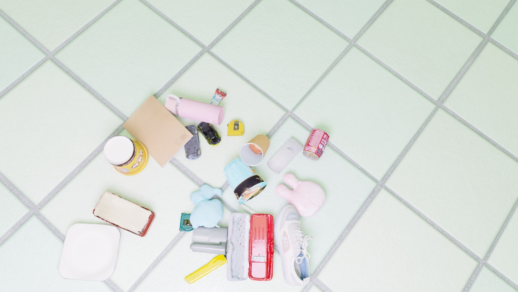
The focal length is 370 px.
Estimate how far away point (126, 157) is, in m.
1.122
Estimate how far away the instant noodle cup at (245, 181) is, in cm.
119.5
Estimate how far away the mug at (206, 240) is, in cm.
111.1
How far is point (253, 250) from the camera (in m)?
1.103
